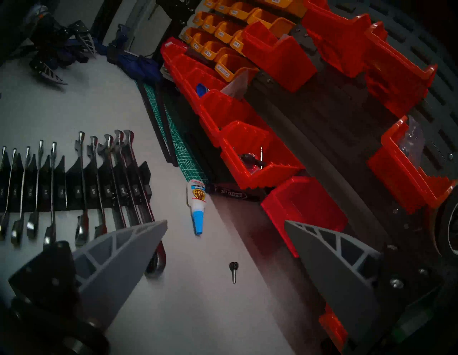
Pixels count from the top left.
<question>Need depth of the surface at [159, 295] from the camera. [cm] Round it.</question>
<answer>19 cm.</answer>
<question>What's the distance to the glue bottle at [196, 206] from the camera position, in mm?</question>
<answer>299 mm.</answer>
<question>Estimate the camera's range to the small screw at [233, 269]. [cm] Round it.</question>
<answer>27 cm.</answer>
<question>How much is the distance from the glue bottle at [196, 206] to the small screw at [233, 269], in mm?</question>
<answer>119 mm.</answer>
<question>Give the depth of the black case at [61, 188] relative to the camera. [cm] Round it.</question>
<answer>17 cm.</answer>
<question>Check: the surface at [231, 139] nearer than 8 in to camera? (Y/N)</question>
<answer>N.</answer>
